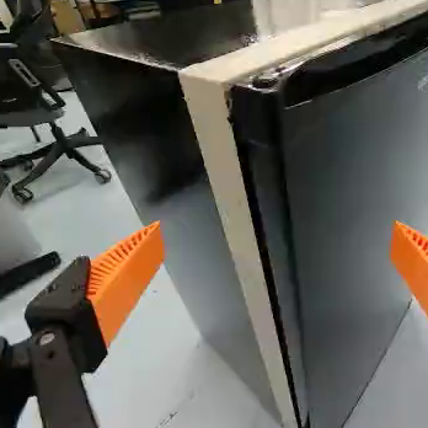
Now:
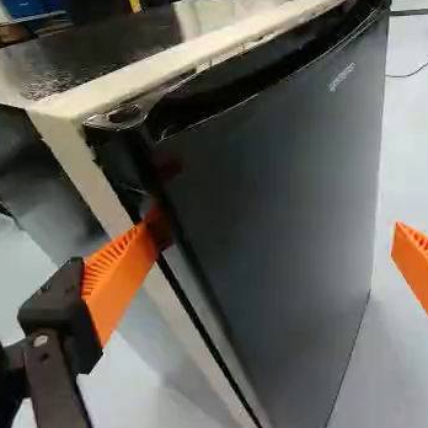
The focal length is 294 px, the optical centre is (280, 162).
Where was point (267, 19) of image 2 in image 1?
[364, 15]
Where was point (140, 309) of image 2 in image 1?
[212, 260]
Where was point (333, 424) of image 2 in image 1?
[355, 419]
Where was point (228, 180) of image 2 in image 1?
[324, 152]
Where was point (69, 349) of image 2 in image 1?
on the gripper
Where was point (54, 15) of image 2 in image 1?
out of view
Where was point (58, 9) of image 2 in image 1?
out of view
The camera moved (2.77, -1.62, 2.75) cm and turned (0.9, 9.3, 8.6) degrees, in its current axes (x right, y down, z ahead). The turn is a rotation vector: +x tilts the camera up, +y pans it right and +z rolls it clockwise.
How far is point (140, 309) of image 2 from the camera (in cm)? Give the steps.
Match in image 1: (212, 260)
Lens distortion: small
Corrected for the turn = (212, 260) rotated by (-0.9, -9.3, -8.6) degrees = (176, 283)
Parallax in x = 176 - 140 = 36 px
Pixels from centre = 176 - 280 = -104 px
Depth = (focal length * move right - pixels from centre * move ahead) / parallax = (294 * 2.77 - (-104) * 2.75) / 36 = (814.38 - (-286)) / 36 = 1100.38 / 36 = 30.6 cm
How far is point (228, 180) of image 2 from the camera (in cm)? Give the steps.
Match in image 1: (324, 152)
Lens distortion: small
Corrected for the turn = (324, 152) rotated by (-0.9, -9.3, -8.6) degrees = (275, 154)
Parallax in x = 275 - 228 = 47 px
Pixels from centre = 275 - 280 = -5 px
Depth = (focal length * move right - pixels from centre * move ahead) / parallax = (294 * 2.77 - (-5) * 2.75) / 47 = (814.38 - (-13.75)) / 47 = 828.13 / 47 = 17.6 cm
